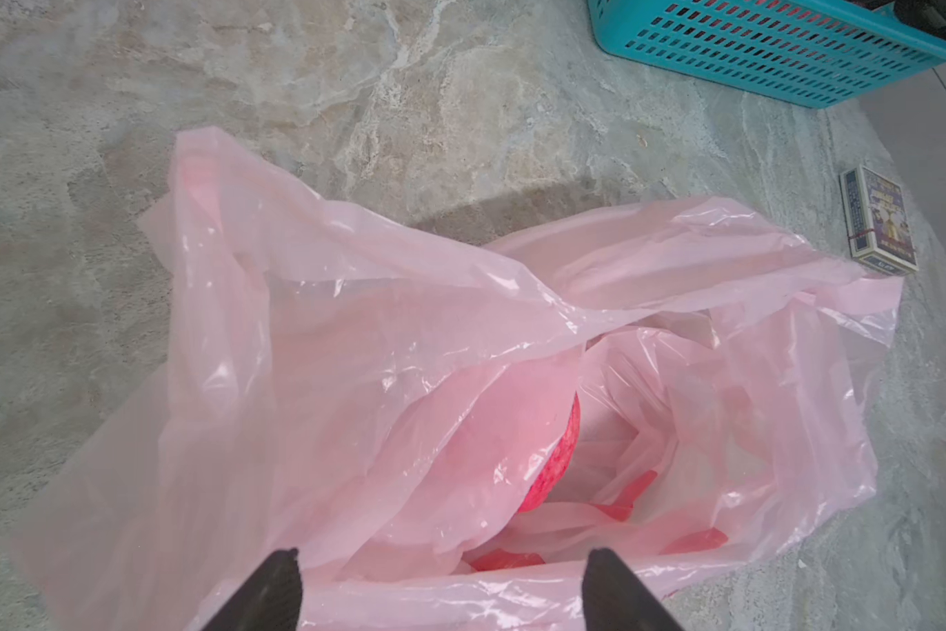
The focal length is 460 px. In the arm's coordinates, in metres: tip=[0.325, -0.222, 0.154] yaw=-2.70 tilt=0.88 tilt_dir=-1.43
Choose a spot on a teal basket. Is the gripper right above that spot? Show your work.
Teal basket: at (691, 12)
Spot straight below the gripper: (348, 515)
Gap right in the picture: about 0.210 m
Gap up in the picture: about 0.306 m
Picture right, in the arm's axes = (cos(yaw), sin(yaw)) = (cos(-2.70), sin(-2.70)) = (-0.904, -0.427)
Picture up, in the arm's axes = (-sin(yaw), cos(yaw)) = (0.427, -0.904)
Move = gap right * picture right + gap up * picture up = 0.210 * (-0.904, -0.427) + 0.306 * (0.427, -0.904) = (-0.059, -0.366) m
Target = tip + move = (0.325, -0.222) + (-0.059, -0.366) = (0.266, -0.588) m
Length of the move = sqrt((-0.059)^2 + (-0.366)^2) = 0.371 m
Lined up (within 0.02 m)? 0.371 >= 0.02, so no
